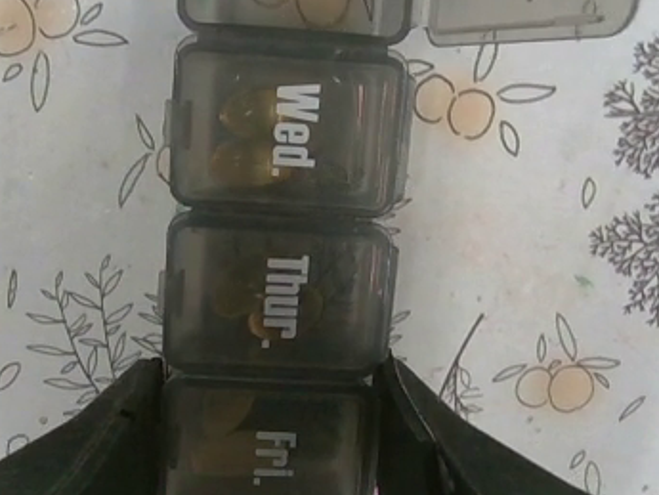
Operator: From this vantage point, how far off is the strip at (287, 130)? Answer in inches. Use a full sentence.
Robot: The camera sees the strip at (287, 130) at a depth of 4.9 in.
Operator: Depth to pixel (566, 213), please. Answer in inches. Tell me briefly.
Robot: In camera coordinates, pixel (566, 213) has a depth of 6.1 in.
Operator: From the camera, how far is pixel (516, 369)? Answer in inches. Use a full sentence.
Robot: From the look of it, pixel (516, 369) is 6.2 in from the camera.
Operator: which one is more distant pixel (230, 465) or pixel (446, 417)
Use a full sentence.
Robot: Of the pair pixel (230, 465) and pixel (446, 417), the one farther out is pixel (230, 465).
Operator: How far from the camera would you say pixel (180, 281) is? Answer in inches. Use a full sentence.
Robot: Seen from the camera, pixel (180, 281) lies at a depth of 5.0 in.
